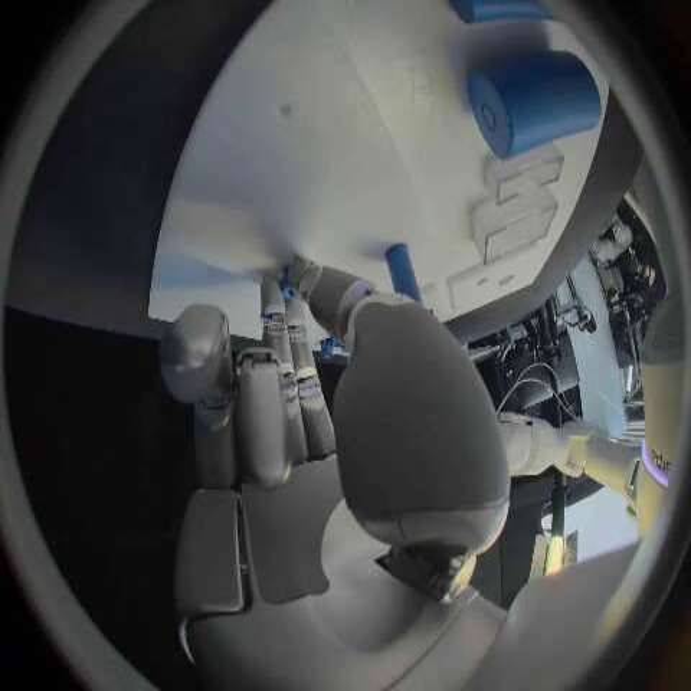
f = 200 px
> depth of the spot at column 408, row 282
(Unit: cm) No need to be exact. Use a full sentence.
Along the camera's viewing axis, the spot at column 408, row 282 is 11 cm out.
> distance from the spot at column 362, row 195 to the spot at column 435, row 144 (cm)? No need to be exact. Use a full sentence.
distance from the spot at column 362, row 195 to the spot at column 435, row 144 is roughly 5 cm
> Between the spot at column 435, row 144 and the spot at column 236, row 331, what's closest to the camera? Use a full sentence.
Checking the spot at column 435, row 144 against the spot at column 236, row 331, the one with less depth is the spot at column 435, row 144.
